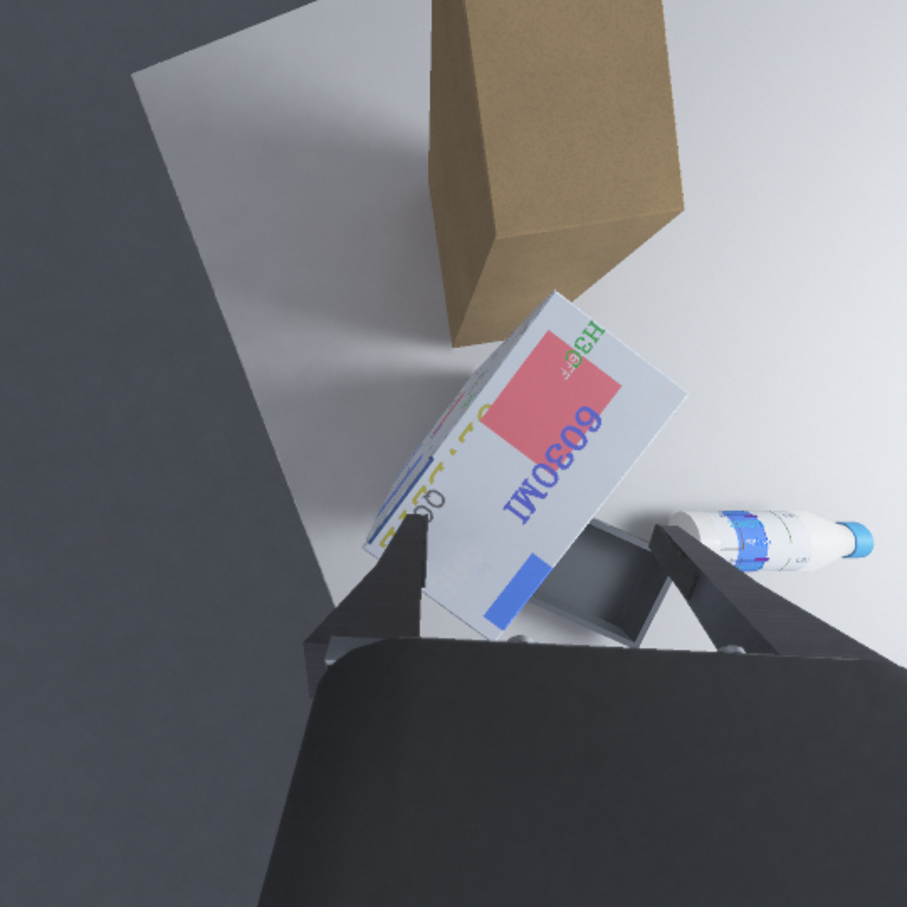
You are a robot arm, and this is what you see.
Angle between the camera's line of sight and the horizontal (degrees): 85
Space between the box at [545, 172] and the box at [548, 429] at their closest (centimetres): 2.2
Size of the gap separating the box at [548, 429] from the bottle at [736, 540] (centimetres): 15.0
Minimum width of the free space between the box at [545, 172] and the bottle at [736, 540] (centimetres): 19.5
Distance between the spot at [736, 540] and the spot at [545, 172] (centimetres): 32.6
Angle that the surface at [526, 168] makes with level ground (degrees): 0
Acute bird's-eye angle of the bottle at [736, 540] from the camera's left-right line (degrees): 0
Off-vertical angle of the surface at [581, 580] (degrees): 90
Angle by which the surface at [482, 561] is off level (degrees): 0
